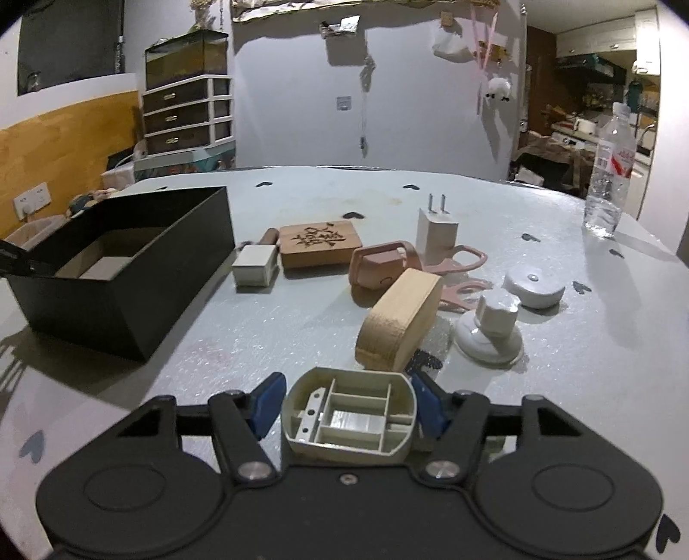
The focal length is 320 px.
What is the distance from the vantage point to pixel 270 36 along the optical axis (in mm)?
915

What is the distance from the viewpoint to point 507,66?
33.14 inches

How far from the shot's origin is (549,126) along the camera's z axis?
2.403 m

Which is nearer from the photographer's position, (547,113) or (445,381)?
(445,381)

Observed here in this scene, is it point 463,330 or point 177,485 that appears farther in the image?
point 463,330

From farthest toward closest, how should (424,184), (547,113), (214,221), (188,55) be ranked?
1. (547,113)
2. (188,55)
3. (424,184)
4. (214,221)

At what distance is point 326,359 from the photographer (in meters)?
0.202

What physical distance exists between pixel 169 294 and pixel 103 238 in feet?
0.708

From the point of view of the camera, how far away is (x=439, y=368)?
196mm

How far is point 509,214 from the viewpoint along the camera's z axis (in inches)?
17.02

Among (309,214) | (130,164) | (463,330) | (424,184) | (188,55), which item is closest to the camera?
(463,330)

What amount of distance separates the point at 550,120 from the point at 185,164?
10.537 feet

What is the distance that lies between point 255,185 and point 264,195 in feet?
0.255

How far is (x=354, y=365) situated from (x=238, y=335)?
87mm

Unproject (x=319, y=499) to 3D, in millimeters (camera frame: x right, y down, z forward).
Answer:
(-6, 35, 48)

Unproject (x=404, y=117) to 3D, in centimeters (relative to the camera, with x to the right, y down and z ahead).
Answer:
(19.7, -68.2, 106.1)

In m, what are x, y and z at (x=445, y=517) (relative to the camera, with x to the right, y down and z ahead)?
(0.016, 0.036, 0.043)

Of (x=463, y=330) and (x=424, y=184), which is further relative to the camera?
(x=424, y=184)

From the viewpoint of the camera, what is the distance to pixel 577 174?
931mm

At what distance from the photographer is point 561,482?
0.044 metres

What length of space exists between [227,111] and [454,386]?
132.6 centimetres

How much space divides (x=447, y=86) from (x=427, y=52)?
0.499 ft

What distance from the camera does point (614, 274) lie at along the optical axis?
29.9 cm
